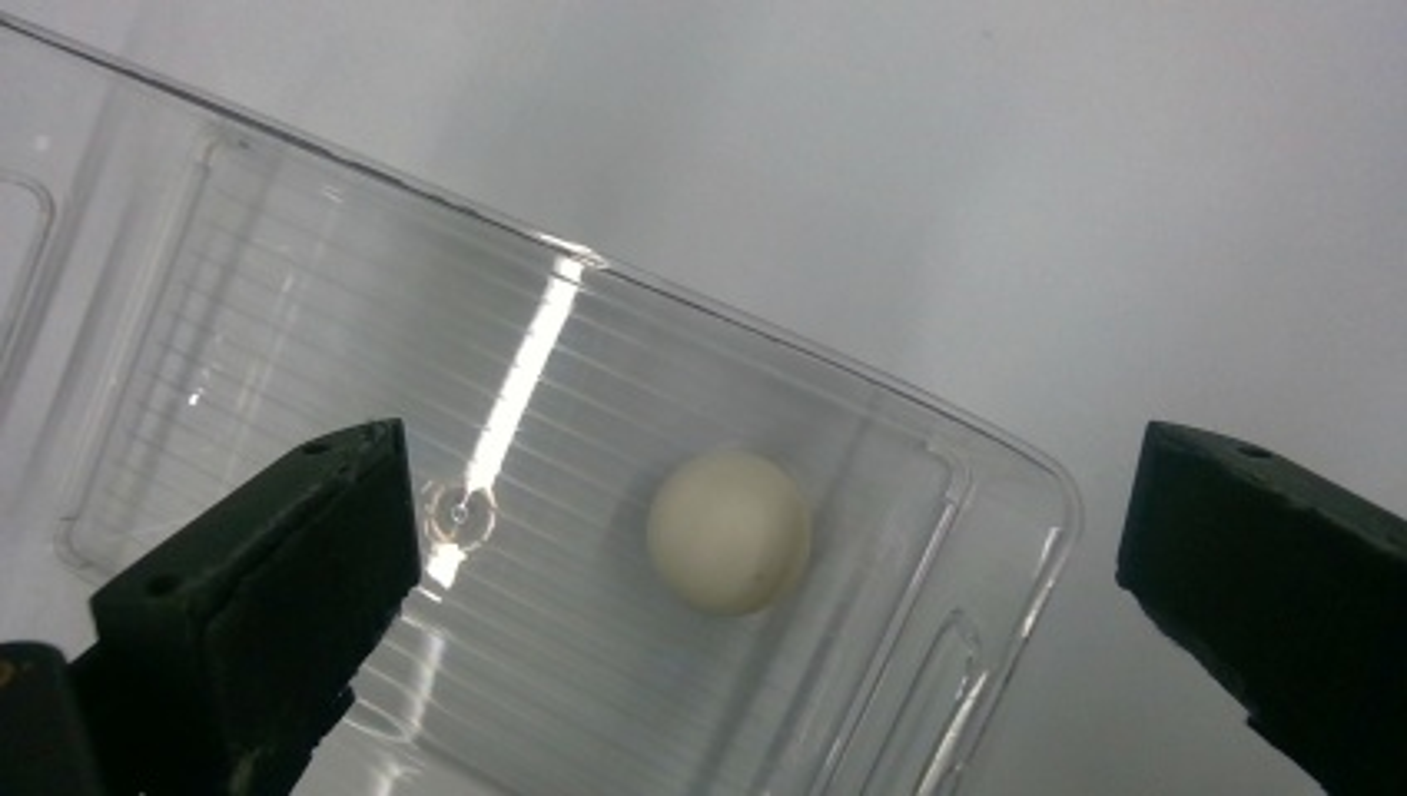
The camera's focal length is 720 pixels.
The true width of the white ball seen at column 731, row 522 is 4.5 cm.
The white ball seen at column 731, row 522 appears at a camera distance of 20.2 cm.
